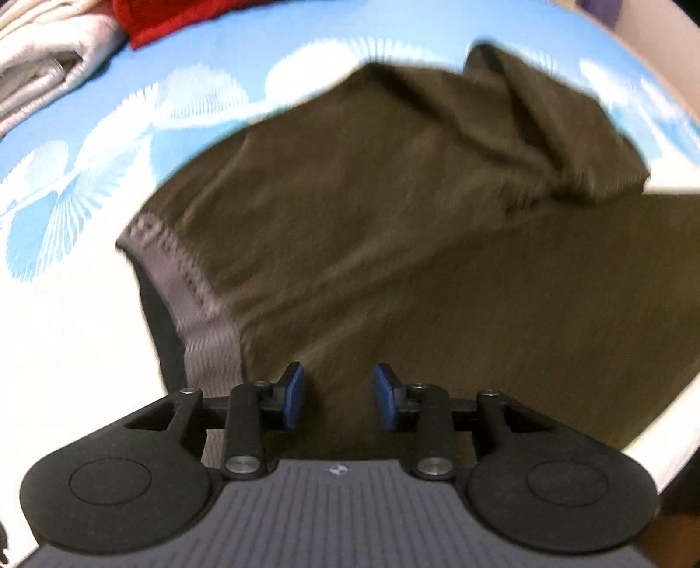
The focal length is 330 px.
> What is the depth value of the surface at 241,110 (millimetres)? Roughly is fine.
The surface at 241,110 sits about 339 mm away.
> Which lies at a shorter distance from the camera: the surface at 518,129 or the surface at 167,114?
The surface at 518,129, I think.
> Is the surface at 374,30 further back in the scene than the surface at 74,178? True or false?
True.
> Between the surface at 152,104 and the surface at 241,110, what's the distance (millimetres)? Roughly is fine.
The distance is about 169 mm.
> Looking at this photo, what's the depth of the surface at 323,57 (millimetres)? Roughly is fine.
About 386 mm.
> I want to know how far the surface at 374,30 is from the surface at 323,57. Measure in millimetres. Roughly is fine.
Looks like 143 mm.
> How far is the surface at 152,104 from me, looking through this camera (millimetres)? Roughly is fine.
It's 360 mm away.
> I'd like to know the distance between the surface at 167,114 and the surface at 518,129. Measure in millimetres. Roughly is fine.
Roughly 434 mm.
